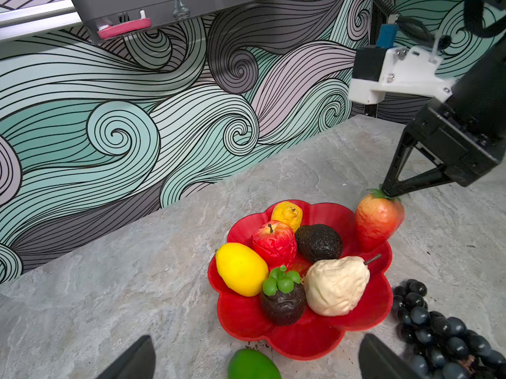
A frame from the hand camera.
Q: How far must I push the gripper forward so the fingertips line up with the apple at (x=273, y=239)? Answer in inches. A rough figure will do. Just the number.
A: 9
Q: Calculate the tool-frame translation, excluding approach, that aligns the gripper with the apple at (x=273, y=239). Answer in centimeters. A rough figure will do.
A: right 3, down 10
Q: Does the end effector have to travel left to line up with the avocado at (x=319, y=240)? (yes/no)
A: no
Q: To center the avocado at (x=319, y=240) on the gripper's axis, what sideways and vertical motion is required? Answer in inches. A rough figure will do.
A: right 4, down 4
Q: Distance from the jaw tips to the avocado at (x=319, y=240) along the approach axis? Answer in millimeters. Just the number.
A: 223
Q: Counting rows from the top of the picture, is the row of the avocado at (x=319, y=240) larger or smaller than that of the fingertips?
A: smaller
